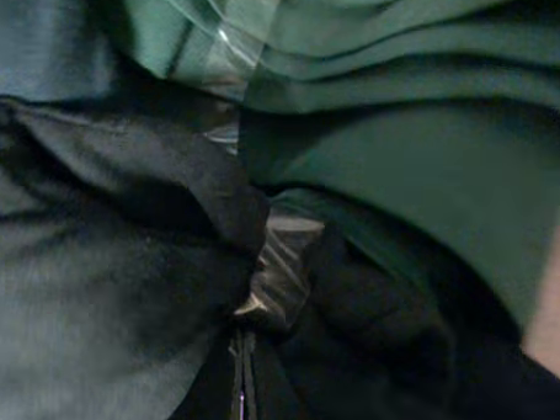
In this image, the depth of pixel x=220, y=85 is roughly 11.7 cm.
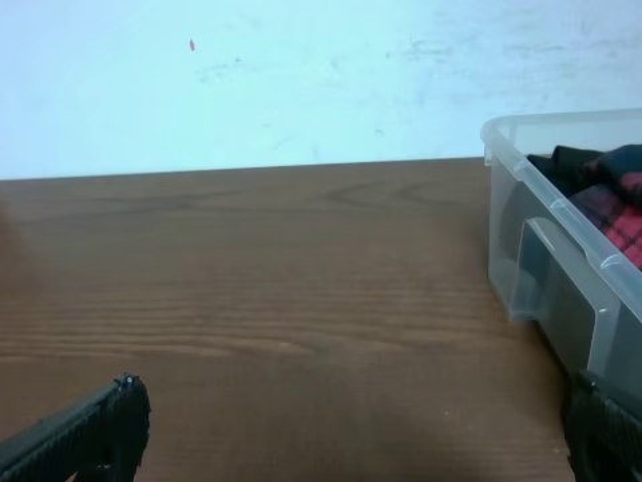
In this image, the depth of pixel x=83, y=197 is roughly 60.0 cm.
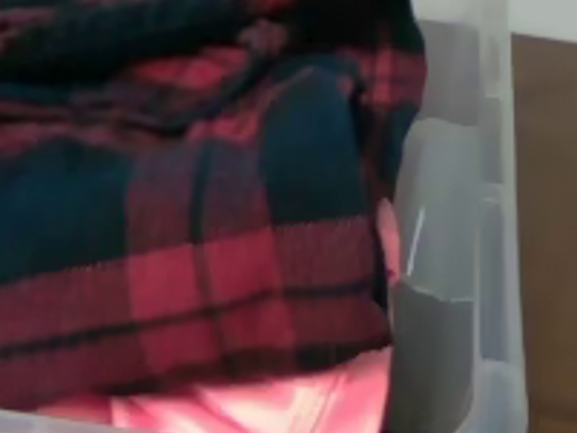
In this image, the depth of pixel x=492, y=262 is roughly 18.3 cm.
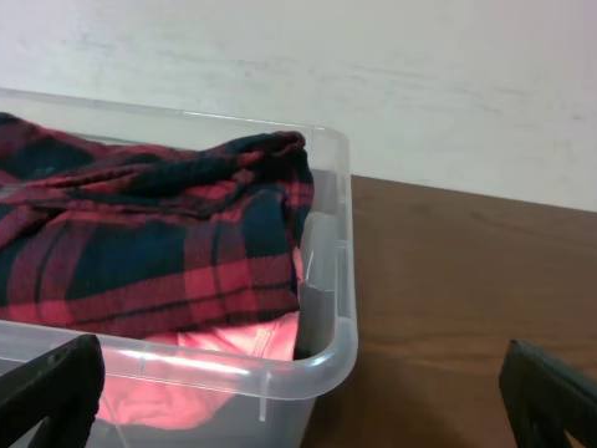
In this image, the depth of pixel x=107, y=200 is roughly 22.0 cm.
